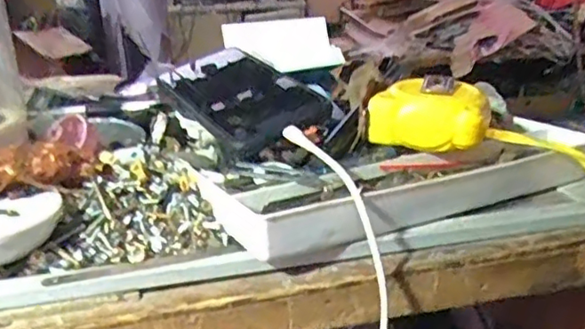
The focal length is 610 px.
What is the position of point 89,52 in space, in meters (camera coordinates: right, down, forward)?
(-0.587, -0.325, 1.762)

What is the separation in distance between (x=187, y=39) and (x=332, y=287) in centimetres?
240.6

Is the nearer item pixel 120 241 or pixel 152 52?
pixel 120 241

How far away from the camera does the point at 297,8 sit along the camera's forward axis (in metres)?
2.578

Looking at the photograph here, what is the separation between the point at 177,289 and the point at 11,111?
21.7cm

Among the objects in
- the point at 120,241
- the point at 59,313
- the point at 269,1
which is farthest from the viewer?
the point at 269,1

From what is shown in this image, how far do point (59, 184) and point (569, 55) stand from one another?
2.134 meters

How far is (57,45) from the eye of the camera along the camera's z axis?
1670mm

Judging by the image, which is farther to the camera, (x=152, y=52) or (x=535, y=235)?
(x=152, y=52)

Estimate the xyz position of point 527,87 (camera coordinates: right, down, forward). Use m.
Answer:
(0.841, -0.275, 2.182)

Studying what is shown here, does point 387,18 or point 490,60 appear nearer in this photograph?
point 490,60

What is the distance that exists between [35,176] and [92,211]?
0.042 m

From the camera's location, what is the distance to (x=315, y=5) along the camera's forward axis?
2.578 m

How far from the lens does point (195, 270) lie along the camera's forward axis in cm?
34.0

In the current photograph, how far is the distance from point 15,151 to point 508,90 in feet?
6.845

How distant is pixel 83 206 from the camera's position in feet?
1.263

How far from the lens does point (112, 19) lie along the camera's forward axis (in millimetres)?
2265

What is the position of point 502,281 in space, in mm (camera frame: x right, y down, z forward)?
(125, 70, 363)

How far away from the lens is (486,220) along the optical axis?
0.382m

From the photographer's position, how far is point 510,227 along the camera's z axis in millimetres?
380

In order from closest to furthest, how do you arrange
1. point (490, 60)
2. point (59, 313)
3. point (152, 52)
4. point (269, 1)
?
point (59, 313) < point (490, 60) < point (152, 52) < point (269, 1)

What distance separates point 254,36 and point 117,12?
1.783m

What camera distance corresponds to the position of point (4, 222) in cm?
33.9
